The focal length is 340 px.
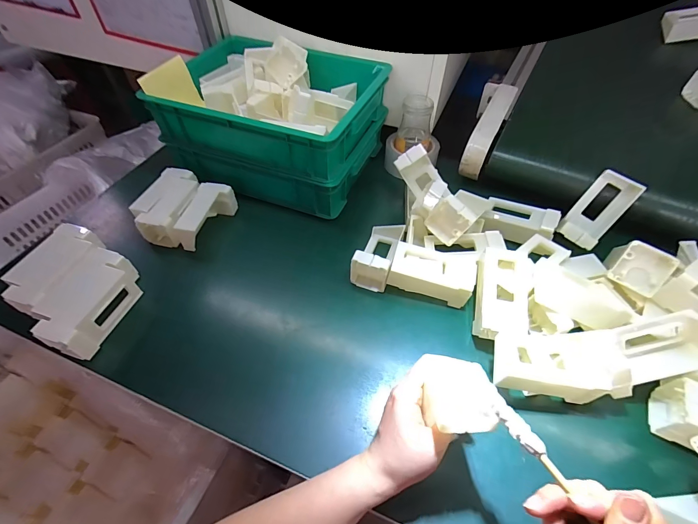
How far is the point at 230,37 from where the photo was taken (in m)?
0.644

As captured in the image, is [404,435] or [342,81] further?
[342,81]

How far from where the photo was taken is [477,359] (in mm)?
426

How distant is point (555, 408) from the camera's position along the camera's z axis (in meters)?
0.401

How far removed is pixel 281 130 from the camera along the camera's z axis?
0.482 meters

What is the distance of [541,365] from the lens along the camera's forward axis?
1.236 feet

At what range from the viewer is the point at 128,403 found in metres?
0.531

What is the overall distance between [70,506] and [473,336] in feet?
2.297

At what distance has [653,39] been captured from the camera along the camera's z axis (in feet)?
2.248

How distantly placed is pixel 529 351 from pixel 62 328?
1.776 feet

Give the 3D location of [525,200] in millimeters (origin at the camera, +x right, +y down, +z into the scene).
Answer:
(306, -106, 595)

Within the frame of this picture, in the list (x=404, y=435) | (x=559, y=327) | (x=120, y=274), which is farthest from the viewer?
(x=120, y=274)

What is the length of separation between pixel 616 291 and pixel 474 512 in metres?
0.311

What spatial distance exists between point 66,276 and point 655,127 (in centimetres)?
90.2

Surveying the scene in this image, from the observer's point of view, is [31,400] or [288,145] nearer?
[288,145]

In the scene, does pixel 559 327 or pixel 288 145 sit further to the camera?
pixel 288 145

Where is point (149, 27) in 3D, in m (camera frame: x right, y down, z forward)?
(-0.417, -0.491, 0.720)

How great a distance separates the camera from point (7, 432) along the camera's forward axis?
0.629m

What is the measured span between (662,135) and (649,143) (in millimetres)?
32

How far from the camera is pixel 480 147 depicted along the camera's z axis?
559mm

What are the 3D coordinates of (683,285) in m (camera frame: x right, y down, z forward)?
(0.366, 0.025, 0.377)

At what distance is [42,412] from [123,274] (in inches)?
16.55

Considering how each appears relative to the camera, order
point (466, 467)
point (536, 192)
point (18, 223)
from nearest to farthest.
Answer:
point (466, 467) < point (536, 192) < point (18, 223)
